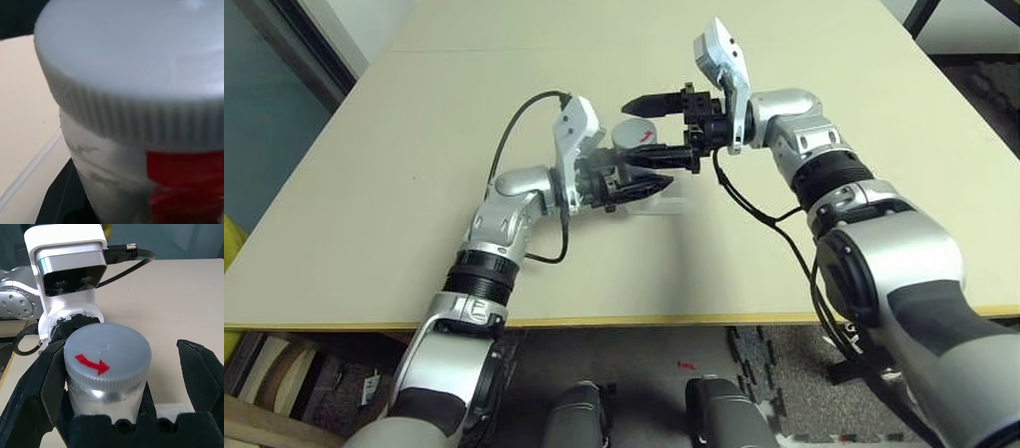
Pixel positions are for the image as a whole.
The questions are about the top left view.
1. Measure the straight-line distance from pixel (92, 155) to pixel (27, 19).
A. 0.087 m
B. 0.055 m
B. 0.055 m
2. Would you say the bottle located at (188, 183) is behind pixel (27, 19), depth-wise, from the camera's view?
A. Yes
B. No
B. No
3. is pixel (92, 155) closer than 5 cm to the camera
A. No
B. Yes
A. No
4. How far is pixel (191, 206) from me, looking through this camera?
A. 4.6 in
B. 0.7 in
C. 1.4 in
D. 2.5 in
D. 2.5 in
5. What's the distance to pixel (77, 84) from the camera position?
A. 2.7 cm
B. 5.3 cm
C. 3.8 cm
B. 5.3 cm
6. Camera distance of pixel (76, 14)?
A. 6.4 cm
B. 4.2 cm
A. 6.4 cm
